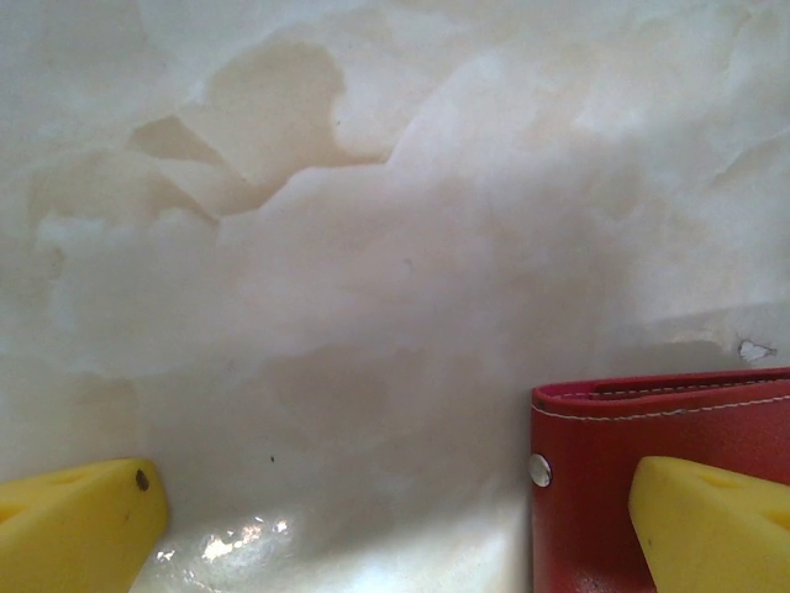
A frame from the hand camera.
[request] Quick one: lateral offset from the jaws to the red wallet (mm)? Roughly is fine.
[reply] 67 to the right
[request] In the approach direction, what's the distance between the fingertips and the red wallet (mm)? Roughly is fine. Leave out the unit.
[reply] 8
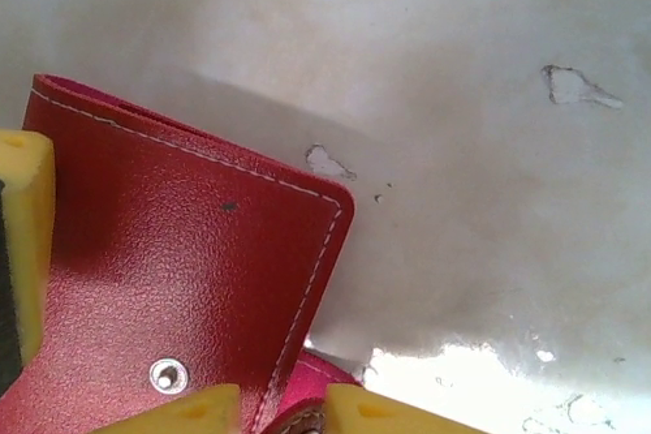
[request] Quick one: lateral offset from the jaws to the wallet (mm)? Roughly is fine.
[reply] 17 to the left
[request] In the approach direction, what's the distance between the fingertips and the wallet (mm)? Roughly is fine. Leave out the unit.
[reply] 23
